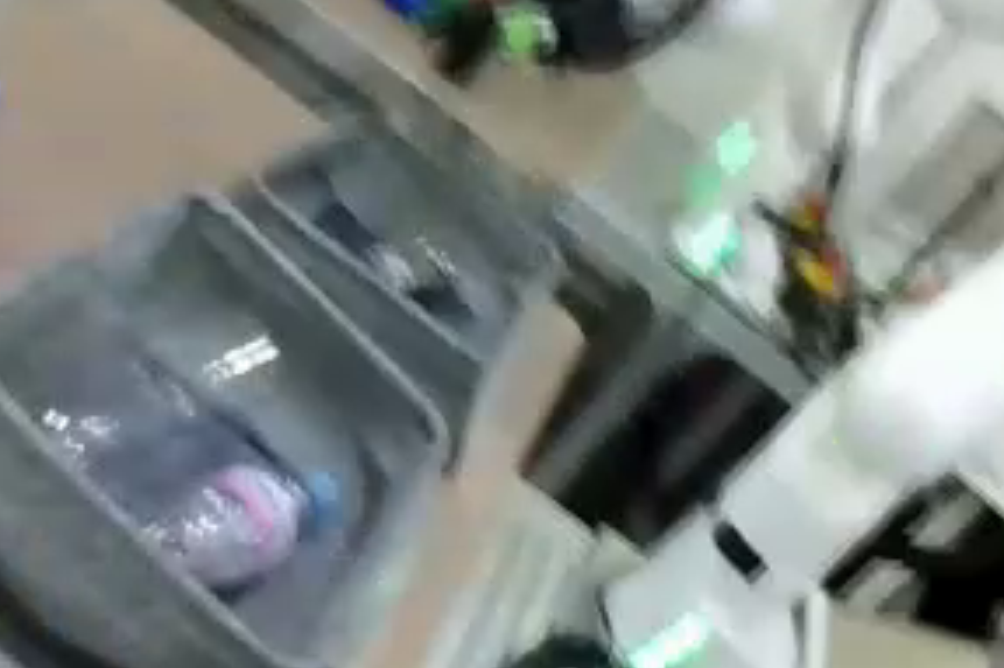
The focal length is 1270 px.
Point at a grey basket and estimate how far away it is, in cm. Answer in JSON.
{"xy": [187, 278], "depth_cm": 75.0}
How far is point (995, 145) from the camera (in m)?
2.422
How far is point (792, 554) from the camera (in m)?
0.985
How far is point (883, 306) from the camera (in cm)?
237.5
